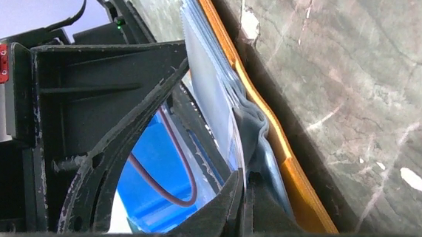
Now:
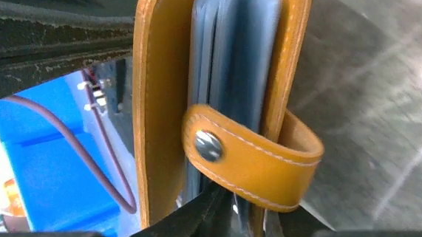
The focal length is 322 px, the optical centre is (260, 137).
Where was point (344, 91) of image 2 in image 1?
[306, 140]
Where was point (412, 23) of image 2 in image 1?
[337, 97]
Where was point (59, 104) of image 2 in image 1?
hidden
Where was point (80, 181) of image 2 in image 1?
[156, 166]
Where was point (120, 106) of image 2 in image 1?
[172, 108]
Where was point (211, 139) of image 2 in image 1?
moved
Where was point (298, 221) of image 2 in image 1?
on the gripper
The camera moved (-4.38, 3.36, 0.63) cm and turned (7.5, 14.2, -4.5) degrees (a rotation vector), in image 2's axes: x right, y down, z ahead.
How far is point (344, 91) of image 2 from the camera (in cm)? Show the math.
Match in image 1: (306, 140)
Lens distortion: small
Corrected for the turn = (306, 140) rotated by (-7.5, -14.2, 4.5) degrees = (224, 183)
Parallax in x = 224 - 344 = -120 px
Pixels from centre = 224 - 260 = -36 px
Depth = (focal length · move right - pixels from centre · move ahead) / parallax = (322 · (-4.38) - (-36) · 0.63) / (-120) = (-1410.36 - (-22.68)) / (-120) = -1387.68 / (-120) = 11.6 cm
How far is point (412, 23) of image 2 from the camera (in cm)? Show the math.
Match in image 1: (337, 97)
Lens distortion: small
Corrected for the turn = (337, 97) rotated by (-7.5, -14.2, 4.5) degrees = (257, 143)
Parallax in x = 257 - 412 = -155 px
Pixels from centre = 257 - 260 = -3 px
Depth = (focal length · move right - pixels from centre · move ahead) / parallax = (322 · (-4.38) - (-3) · 0.63) / (-155) = (-1410.36 - (-1.89)) / (-155) = -1408.47 / (-155) = 9.1 cm
